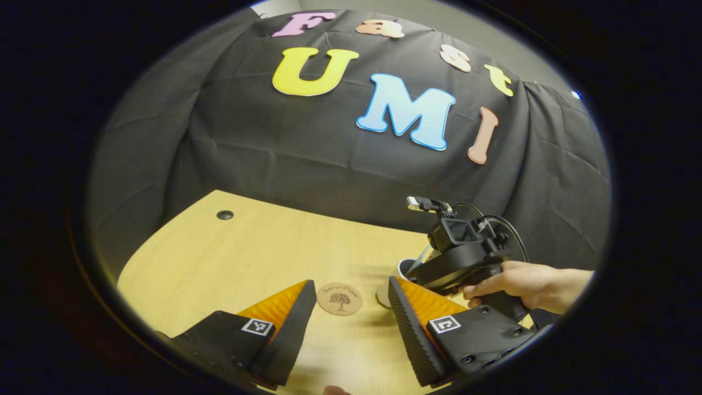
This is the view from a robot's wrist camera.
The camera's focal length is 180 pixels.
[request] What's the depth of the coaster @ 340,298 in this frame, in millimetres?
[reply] around 346 mm
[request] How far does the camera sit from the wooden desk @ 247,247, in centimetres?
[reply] around 41.9 cm
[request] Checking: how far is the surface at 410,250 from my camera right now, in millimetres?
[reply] around 655 mm
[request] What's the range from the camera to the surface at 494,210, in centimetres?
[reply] around 86.5 cm
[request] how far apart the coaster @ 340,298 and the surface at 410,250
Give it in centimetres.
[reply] around 40.6 cm
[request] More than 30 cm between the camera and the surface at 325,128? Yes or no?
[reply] yes
